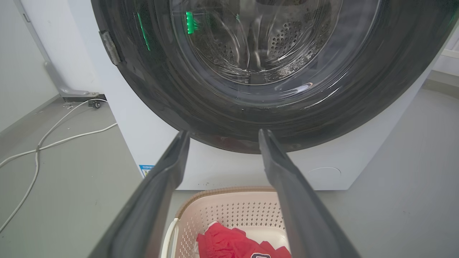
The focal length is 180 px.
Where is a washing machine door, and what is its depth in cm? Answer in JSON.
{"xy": [200, 107], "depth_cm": 31.6}
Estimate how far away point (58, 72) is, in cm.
90.1
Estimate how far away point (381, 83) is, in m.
0.28
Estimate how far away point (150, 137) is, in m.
0.40
